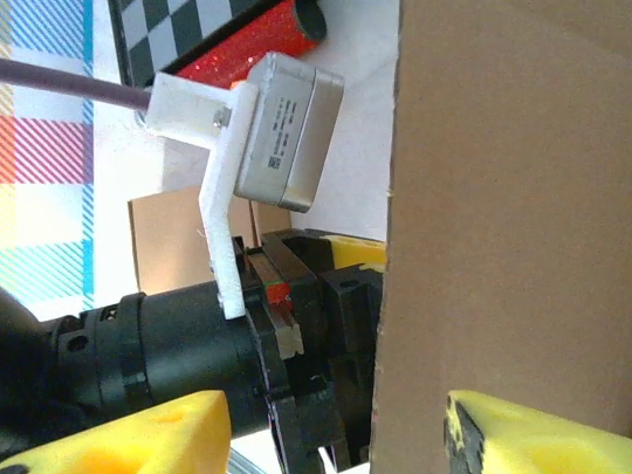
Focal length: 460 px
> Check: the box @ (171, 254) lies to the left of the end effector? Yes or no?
yes
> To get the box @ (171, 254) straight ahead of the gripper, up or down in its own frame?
down
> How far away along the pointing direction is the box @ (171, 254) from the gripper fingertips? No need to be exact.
33 cm
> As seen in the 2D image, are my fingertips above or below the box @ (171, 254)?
below
